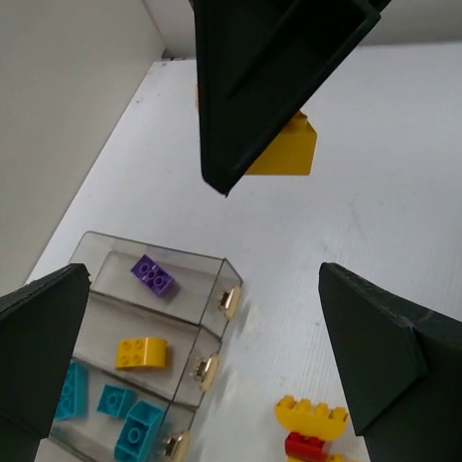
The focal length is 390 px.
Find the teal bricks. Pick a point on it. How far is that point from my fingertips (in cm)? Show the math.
Where the fingertips would meet: pixel (200, 271), depth ≈ 14.9 cm
Teal bricks: pixel (107, 402), depth ≈ 44.0 cm
Ahead = object depth − fingertip depth = 44.0 − 14.9 = 29.1 cm
Right of the fingertips ≈ -11.7 cm
Down from the fingertips ≈ 18.2 cm
Straight-line distance = √(ahead² + right² + down²) = √(29.1² + (-11.7)² + 18.2²) = 36.3 cm
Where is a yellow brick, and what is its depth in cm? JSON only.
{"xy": [287, 151], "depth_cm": 16.0}
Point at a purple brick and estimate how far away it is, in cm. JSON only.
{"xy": [153, 275], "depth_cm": 51.8}
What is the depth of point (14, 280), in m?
0.602
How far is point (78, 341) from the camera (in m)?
0.526
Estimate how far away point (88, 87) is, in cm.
66.6
